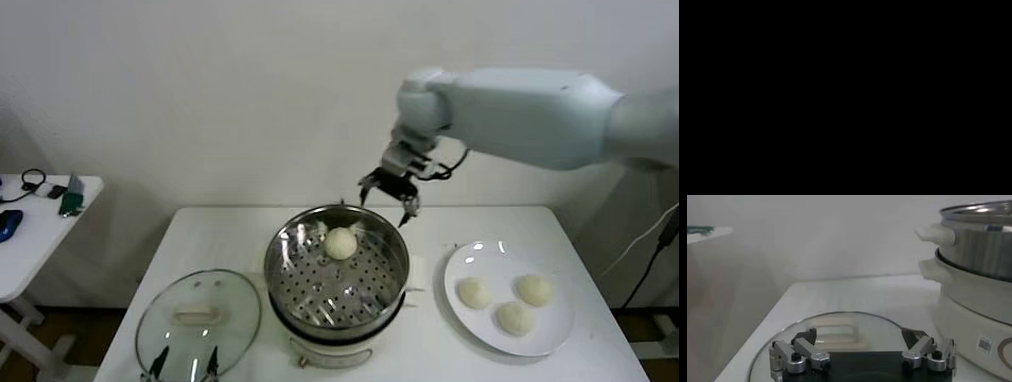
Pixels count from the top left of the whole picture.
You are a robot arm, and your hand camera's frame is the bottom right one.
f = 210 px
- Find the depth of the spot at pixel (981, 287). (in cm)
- It's 26.7 centimetres away.
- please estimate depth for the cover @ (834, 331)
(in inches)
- I'd say 13.4 inches.
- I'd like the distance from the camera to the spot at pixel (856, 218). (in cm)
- It's roughly 64.3 centimetres from the lens.
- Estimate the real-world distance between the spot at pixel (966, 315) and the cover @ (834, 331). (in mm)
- I'd say 195 millimetres.
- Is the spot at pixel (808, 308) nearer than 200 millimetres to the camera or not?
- nope
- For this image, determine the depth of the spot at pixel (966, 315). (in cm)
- Depth: 30.1 centimetres.
